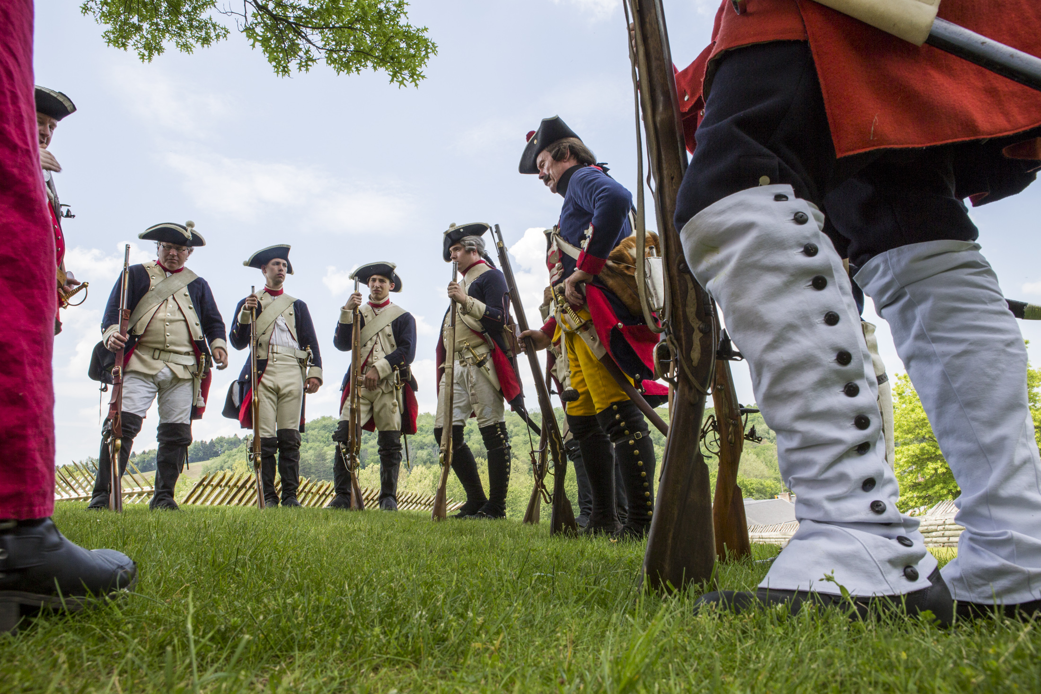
Q: Depth of pixel (926, 362) from the viewer? In m, please.
A: It's 1.62 meters away.
Q: What's the camera depth reading for the reenactor in blue coat seen at (607, 320)? In m, please.
A: That's 3.04 meters.
Q: How far is the fur pouch seen at (627, 270) from where the picture was taken? In m, please.
A: Somewhere near 3.08 meters.
Q: Are the camera and the musket seen at (544, 405) separated by more than 1 meter?
A: yes
Q: Does pixel (174, 319) or pixel (910, 69) sit farther from the camera?
A: Pixel (174, 319), it's more distant.
